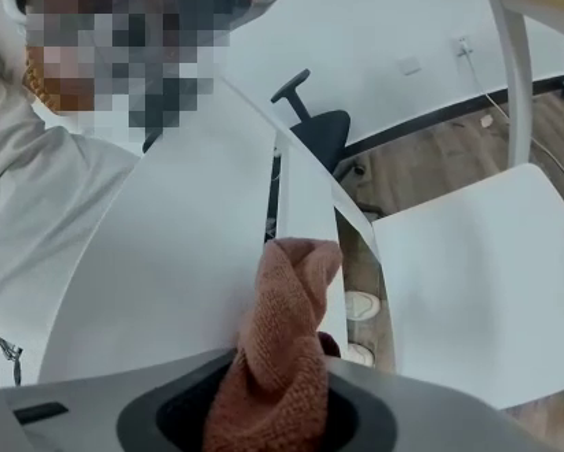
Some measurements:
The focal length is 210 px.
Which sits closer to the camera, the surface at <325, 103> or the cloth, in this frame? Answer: The cloth
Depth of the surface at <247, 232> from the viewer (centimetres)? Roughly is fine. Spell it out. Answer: Fifteen centimetres
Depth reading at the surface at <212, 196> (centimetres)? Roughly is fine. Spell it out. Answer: Fourteen centimetres
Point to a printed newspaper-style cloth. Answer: Not in frame
